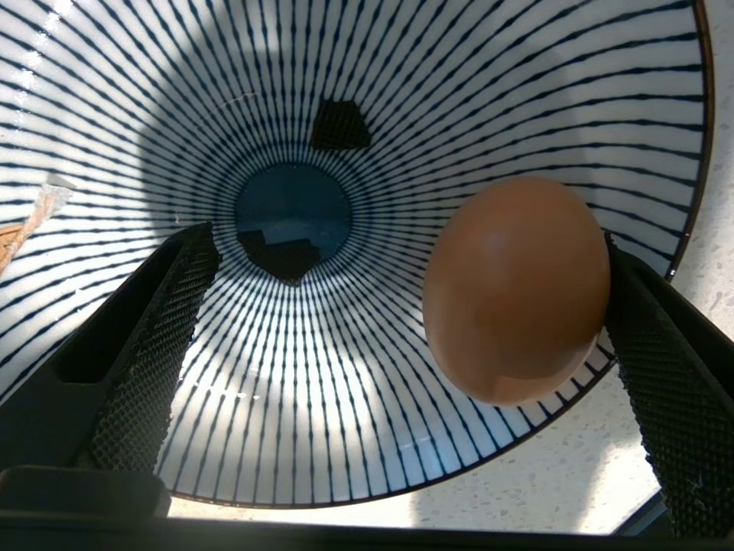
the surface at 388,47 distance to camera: 11.7 cm.
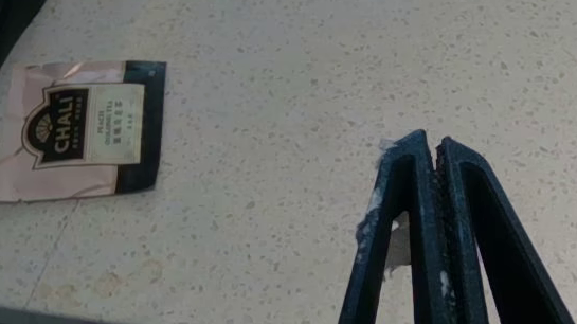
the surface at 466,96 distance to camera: 39.5 cm.
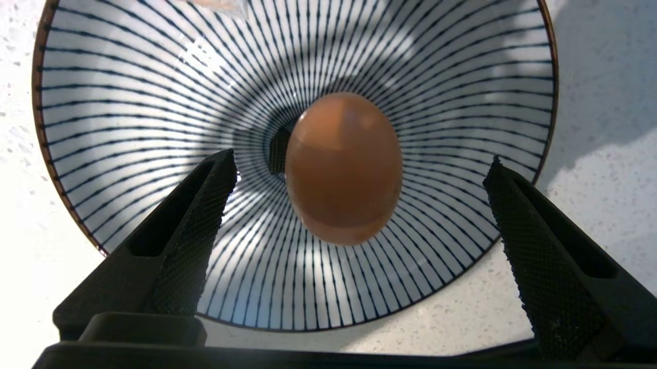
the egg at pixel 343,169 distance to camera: 10.9 cm.
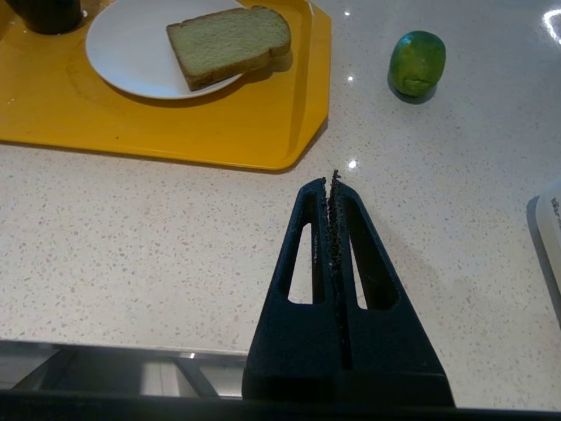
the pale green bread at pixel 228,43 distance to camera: 42.6 cm.
